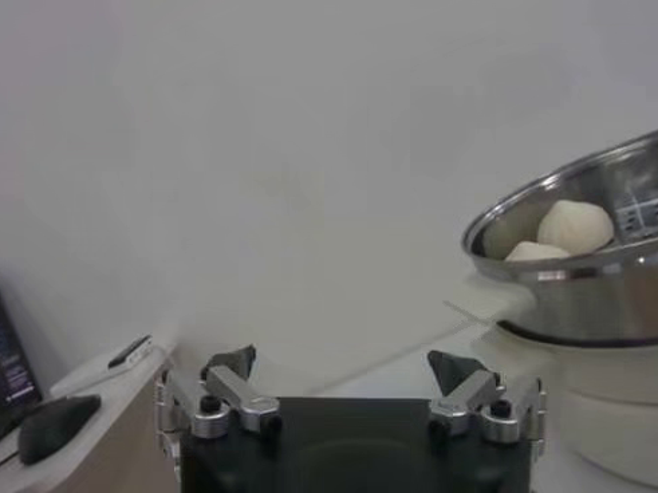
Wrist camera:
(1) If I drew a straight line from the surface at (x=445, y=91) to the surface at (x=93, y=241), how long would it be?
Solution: approx. 61.4 centimeters
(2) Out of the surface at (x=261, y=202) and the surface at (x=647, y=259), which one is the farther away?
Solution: the surface at (x=261, y=202)
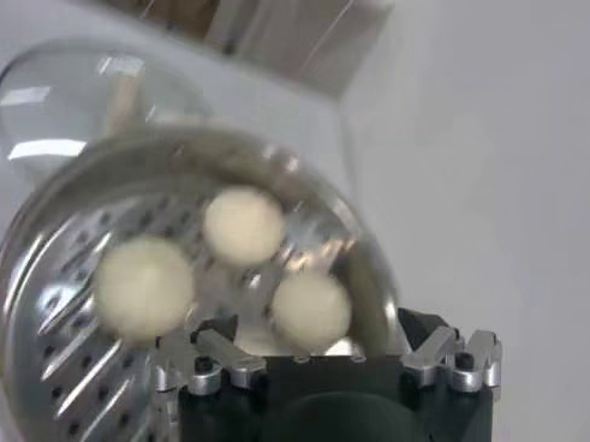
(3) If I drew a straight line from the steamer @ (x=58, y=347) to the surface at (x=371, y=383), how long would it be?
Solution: approx. 22.8 centimeters
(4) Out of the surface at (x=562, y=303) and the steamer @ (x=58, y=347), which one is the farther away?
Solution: the surface at (x=562, y=303)
